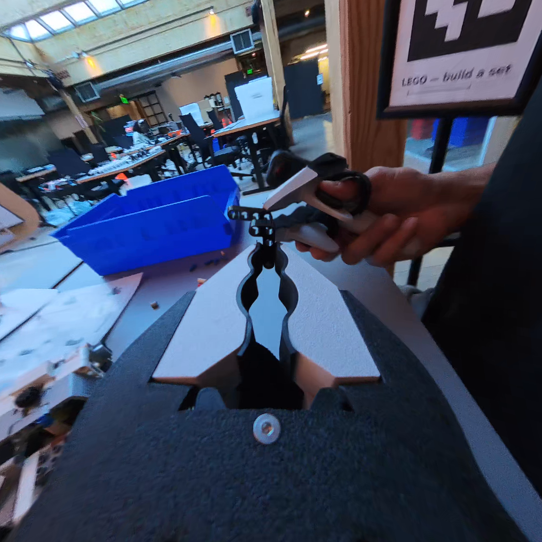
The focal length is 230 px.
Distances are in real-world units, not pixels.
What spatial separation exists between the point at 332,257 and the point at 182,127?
5789 mm

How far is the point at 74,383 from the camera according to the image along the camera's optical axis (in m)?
0.173

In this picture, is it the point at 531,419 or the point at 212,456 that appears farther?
the point at 531,419

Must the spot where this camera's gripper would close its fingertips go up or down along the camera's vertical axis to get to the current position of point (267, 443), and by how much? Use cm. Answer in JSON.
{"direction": "down", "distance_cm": 5.1}

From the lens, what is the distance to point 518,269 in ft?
0.517

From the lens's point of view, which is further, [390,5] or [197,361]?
[390,5]

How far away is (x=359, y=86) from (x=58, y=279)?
84.0 cm

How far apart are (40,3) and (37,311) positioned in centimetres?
593.3

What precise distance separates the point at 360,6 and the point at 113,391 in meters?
0.797

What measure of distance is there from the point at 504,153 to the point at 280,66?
5.324 metres

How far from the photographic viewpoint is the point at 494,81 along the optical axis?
14.13 inches

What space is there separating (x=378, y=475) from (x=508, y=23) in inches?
22.53

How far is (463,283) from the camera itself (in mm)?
204

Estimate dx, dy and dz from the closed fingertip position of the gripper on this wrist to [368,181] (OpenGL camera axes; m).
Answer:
(0.080, 0.059, -0.034)

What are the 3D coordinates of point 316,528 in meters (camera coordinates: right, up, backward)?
(0.008, -0.043, -0.038)

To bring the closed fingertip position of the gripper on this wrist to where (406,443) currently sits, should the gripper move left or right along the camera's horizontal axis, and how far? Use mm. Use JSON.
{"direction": "right", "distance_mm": 30}

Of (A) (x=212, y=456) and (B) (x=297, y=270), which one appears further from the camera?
(B) (x=297, y=270)

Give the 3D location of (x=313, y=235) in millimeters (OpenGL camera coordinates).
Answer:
(39, 32, -206)

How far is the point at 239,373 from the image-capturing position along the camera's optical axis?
0.235 feet

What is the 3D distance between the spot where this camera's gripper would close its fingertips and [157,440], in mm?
119

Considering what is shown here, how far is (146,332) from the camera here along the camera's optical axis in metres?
0.077

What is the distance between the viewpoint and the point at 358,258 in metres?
0.226

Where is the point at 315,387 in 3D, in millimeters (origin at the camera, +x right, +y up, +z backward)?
(13, -35, -69)

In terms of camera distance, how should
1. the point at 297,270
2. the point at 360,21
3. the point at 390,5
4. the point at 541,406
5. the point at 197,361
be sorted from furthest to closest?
the point at 360,21
the point at 390,5
the point at 541,406
the point at 297,270
the point at 197,361

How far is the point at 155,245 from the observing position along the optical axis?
15.81 inches

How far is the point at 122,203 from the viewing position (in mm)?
546

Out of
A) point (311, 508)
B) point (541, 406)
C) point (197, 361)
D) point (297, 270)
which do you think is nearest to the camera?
point (311, 508)
